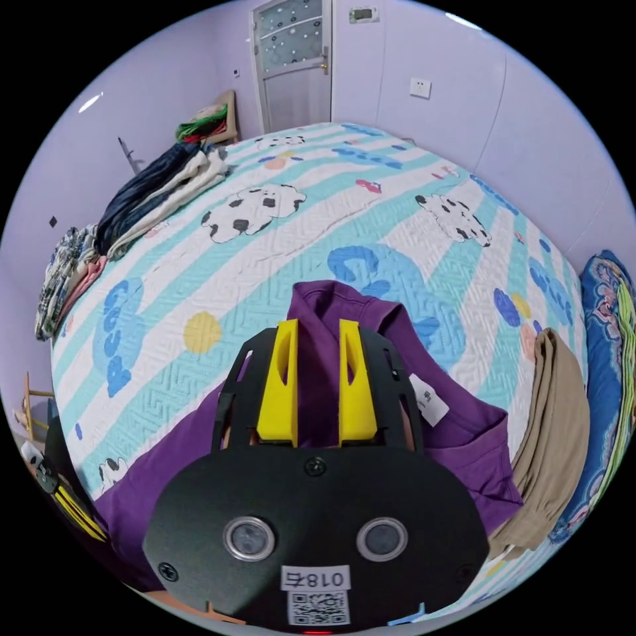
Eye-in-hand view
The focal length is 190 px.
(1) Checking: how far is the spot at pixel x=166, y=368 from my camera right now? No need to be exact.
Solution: Roughly 20 cm.
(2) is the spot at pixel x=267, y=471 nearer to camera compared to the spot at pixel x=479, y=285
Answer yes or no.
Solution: Yes.
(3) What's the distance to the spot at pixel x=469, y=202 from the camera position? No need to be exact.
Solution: Roughly 38 cm.
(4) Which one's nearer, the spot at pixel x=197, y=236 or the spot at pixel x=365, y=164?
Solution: The spot at pixel x=197, y=236.
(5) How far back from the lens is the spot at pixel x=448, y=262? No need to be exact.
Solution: Roughly 26 cm.
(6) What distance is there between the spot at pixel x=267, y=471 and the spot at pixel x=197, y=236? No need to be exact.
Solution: Roughly 39 cm.
